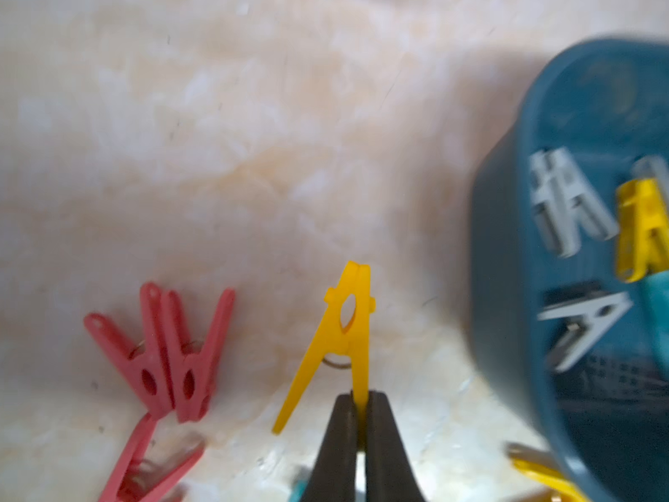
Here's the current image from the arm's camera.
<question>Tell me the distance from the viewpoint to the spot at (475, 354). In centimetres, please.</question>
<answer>15</answer>
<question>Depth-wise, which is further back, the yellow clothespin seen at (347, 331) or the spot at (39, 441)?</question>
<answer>spot at (39, 441)</answer>
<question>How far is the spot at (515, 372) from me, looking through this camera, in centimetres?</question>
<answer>10</answer>
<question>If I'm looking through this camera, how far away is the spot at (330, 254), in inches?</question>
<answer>6</answer>
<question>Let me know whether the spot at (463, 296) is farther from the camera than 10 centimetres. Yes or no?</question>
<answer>Yes.</answer>
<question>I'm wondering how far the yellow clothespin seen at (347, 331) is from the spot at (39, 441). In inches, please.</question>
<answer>6</answer>
